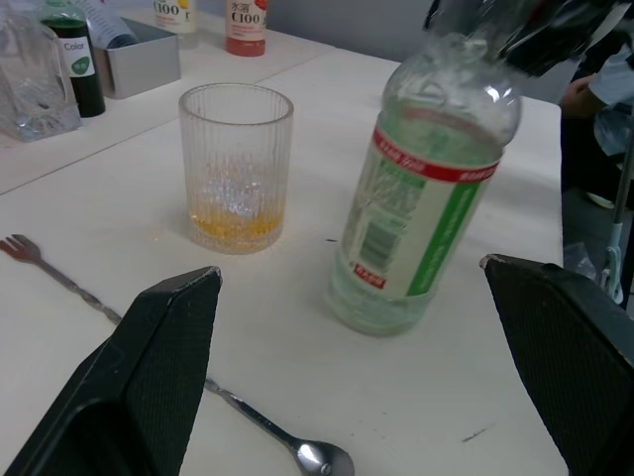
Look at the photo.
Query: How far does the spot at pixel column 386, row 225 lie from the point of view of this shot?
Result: 18.6 cm
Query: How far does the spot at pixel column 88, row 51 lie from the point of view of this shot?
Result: 36.2 cm
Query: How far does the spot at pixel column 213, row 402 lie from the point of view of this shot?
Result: 18.1 cm
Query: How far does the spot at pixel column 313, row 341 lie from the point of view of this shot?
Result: 21.5 cm
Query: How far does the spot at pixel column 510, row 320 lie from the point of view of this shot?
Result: 8.7 cm
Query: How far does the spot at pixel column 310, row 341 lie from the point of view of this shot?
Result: 21.4 cm
